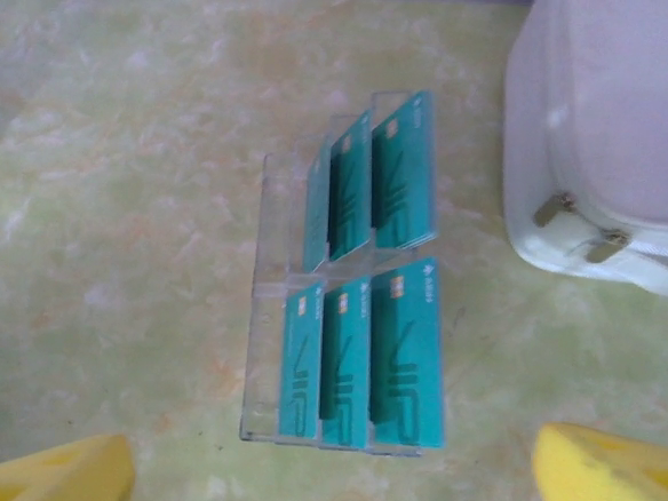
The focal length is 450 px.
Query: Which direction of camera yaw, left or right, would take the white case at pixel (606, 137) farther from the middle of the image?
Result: left
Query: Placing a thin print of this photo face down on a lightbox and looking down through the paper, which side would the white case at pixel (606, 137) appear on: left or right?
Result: left
